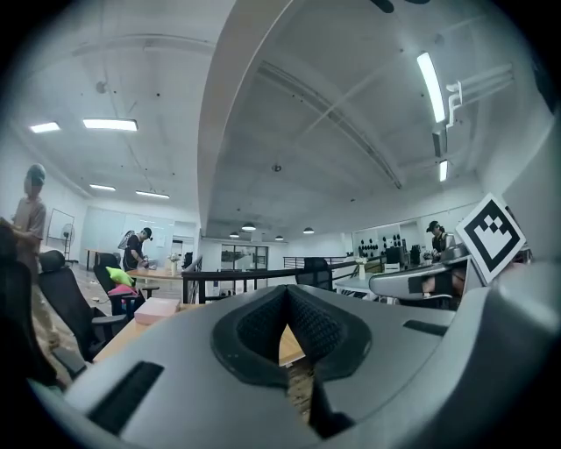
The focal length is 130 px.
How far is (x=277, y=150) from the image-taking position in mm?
2996

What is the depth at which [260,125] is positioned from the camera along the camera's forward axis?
228.6 centimetres

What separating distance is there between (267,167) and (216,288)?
7.334 metres

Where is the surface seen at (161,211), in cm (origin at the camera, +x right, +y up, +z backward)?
(-474.4, 39.8, -413.1)

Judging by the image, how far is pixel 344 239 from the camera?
254.49 inches

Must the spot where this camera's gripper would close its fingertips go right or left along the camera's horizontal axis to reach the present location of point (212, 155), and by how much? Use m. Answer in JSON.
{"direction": "left", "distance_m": 0.745}

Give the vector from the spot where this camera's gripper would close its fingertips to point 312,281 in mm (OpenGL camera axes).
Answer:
(343, -655, -1353)

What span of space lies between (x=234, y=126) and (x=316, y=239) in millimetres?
6466

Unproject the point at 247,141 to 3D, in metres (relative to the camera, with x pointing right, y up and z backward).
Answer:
(-0.793, 1.821, -2.683)

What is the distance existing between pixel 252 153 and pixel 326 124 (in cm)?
185.1

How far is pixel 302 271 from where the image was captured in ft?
4.885

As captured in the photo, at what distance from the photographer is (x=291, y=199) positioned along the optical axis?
18.715 ft

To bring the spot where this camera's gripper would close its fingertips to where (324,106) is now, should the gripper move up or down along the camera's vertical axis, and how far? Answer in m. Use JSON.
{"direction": "up", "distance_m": 1.892}

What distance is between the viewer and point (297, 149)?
2.948 m

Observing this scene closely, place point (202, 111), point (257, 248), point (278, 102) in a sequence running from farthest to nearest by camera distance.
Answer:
point (257, 248) > point (278, 102) > point (202, 111)

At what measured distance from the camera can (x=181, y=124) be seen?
1999mm

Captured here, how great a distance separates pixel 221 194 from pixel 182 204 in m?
1.718

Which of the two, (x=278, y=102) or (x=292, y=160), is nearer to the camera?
(x=278, y=102)

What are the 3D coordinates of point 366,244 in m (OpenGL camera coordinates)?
(4.501, -1.198, -6.354)

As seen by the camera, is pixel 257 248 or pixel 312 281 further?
pixel 257 248

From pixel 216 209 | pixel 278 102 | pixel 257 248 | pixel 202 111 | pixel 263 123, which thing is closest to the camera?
pixel 202 111

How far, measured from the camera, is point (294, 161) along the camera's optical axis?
3.406 metres

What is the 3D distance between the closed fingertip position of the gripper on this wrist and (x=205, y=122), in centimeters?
126.4

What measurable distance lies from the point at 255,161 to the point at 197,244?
12.541 feet

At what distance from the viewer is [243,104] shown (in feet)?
5.930

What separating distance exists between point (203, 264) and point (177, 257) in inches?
211.27

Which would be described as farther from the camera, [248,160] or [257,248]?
[257,248]
